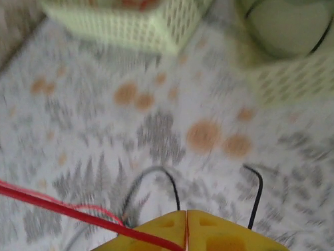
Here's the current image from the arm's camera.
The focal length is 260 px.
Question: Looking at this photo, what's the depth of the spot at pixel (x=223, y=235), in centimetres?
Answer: roughly 7.0 cm

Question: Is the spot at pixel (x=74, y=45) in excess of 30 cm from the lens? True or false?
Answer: true

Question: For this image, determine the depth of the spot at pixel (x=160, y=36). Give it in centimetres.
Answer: roughly 33.8 cm

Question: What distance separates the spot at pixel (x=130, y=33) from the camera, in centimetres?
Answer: roughly 37.3 cm

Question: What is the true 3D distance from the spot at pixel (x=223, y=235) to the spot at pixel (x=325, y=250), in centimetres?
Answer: roughly 18.8 cm

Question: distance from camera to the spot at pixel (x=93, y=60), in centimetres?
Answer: roughly 45.7 cm

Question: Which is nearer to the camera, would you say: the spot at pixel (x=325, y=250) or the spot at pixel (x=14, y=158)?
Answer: the spot at pixel (x=325, y=250)

